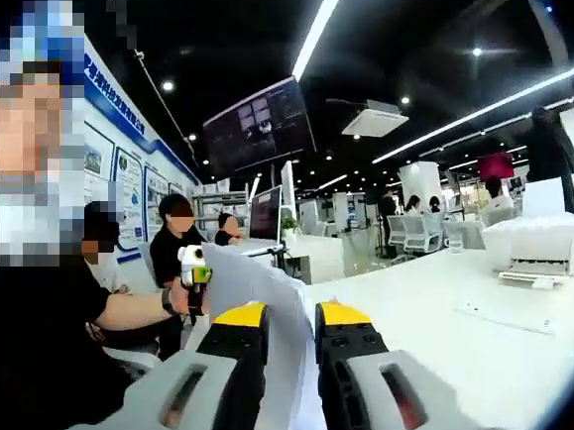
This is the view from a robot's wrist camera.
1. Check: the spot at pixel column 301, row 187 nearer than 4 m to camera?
no
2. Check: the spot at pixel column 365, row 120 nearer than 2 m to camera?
no
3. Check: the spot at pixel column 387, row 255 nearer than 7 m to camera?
yes
